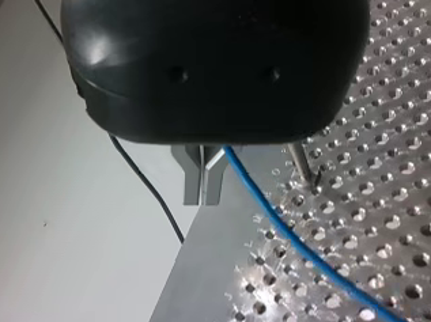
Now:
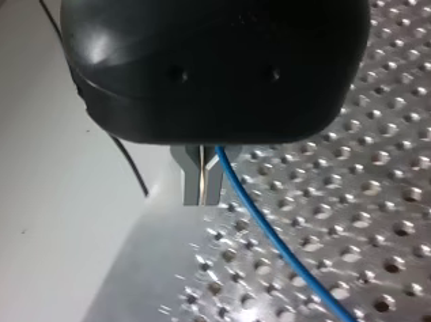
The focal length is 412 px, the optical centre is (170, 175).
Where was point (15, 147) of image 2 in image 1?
[32, 140]
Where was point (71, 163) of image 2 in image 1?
[87, 157]
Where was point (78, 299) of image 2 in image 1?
[100, 290]
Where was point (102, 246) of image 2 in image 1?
[121, 239]
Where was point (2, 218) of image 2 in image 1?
[23, 210]
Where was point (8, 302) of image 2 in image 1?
[34, 292]
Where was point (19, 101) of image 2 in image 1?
[33, 92]
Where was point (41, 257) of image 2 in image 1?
[63, 249]
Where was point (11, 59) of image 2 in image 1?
[23, 49]
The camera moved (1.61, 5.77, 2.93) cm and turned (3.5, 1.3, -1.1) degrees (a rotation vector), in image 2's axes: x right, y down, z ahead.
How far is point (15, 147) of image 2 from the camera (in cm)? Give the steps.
Same point in image 1: (32, 140)
Lens distortion: small
With the camera's turn undone = (32, 140) rotated by (-3.5, -1.3, 1.1) degrees = (22, 162)
Parallax in y = 162 - 147 = 15 px
Pixels from centre = 162 - 175 = -13 px
Depth = (focal length * move down - pixels from centre * move ahead) / parallax = (412 * 5.77 - (-13) * 2.93) / 15 = (2377.24 - (-38.09)) / 15 = 2415.33 / 15 = 161.0 cm
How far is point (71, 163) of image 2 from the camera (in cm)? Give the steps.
Same point in image 1: (87, 157)
Lens distortion: small
With the camera's turn undone = (87, 157) rotated by (-3.5, -1.3, 1.1) degrees = (77, 180)
Parallax in y = 180 - 163 = 17 px
Pixels from centre = 180 - 175 = 5 px
Depth = (focal length * move down - pixels from centre * move ahead) / parallax = (412 * 5.77 - 5 * 2.93) / 17 = (2377.24 - 14.65) / 17 = 2362.59 / 17 = 139.0 cm
